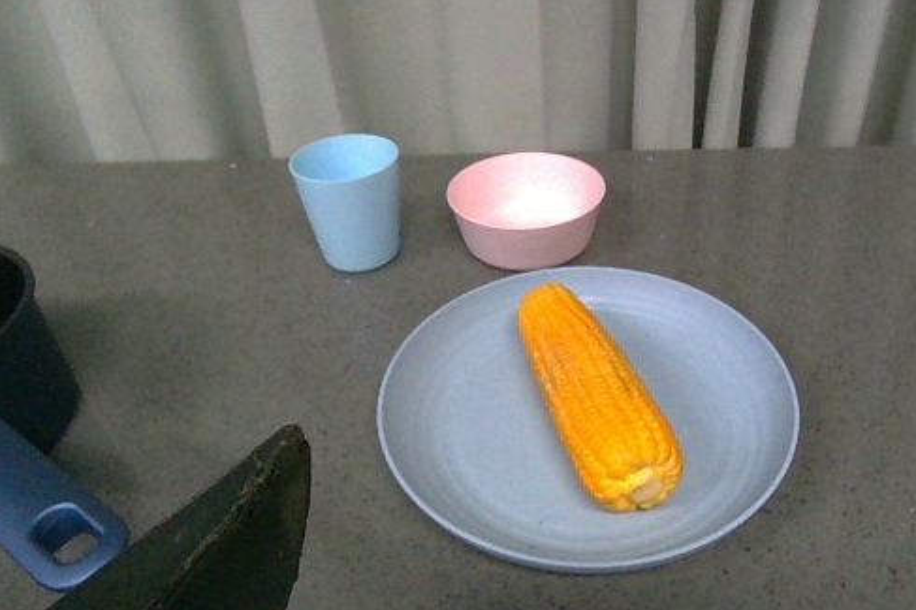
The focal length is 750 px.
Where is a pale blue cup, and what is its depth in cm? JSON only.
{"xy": [348, 198], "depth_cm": 50.8}
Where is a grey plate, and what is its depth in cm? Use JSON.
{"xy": [461, 437], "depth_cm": 40.4}
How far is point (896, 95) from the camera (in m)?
0.74
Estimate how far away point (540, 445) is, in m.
0.40
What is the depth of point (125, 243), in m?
0.59
